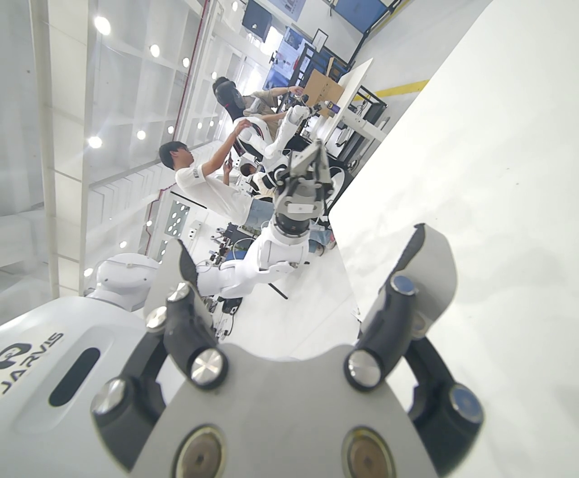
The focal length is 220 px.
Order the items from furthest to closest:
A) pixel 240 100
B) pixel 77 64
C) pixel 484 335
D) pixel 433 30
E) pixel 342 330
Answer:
1. pixel 77 64
2. pixel 433 30
3. pixel 240 100
4. pixel 342 330
5. pixel 484 335

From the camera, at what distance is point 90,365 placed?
0.290m

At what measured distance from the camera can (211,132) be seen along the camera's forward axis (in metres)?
5.701

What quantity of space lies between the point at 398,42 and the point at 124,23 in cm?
395.5

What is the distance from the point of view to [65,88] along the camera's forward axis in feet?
8.456

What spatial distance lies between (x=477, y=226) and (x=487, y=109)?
0.200 metres

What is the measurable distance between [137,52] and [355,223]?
487.8cm

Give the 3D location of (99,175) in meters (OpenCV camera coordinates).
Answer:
(-3.639, -0.968, 3.738)

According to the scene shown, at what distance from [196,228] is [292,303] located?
399.3 centimetres

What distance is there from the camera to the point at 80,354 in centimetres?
28.8

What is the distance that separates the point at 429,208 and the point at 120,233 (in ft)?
19.652

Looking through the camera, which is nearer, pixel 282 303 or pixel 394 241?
pixel 394 241

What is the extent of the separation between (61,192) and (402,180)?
4.823 metres

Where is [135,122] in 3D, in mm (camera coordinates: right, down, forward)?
(-3084, -2039, 3888)

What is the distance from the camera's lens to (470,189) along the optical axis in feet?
0.926

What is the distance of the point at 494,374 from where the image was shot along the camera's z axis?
0.602ft

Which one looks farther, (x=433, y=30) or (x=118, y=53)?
(x=118, y=53)

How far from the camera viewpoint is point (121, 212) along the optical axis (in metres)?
4.270

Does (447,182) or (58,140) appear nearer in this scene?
(447,182)

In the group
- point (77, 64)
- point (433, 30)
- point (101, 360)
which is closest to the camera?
point (101, 360)

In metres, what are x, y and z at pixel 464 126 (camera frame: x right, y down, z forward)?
(0.283, -0.168, 0.339)

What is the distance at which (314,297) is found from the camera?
6.614 feet

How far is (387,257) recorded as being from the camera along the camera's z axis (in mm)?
365
